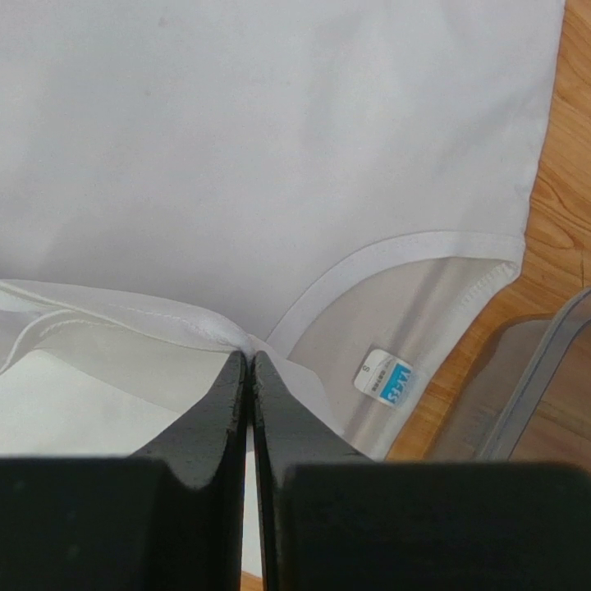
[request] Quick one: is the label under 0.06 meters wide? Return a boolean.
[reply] true
